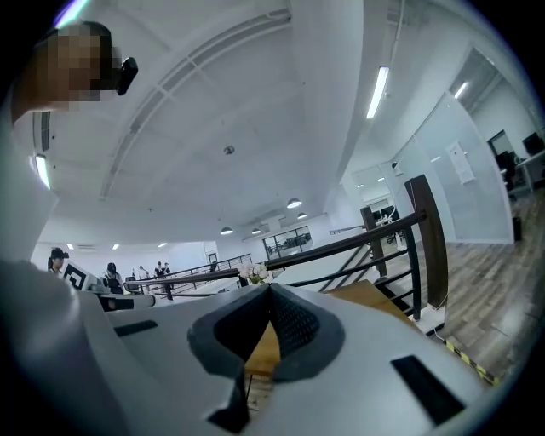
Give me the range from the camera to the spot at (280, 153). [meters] 3.292 meters.
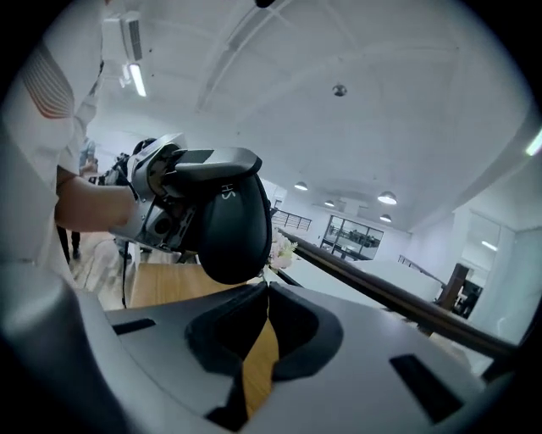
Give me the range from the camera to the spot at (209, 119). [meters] 2.961 meters.
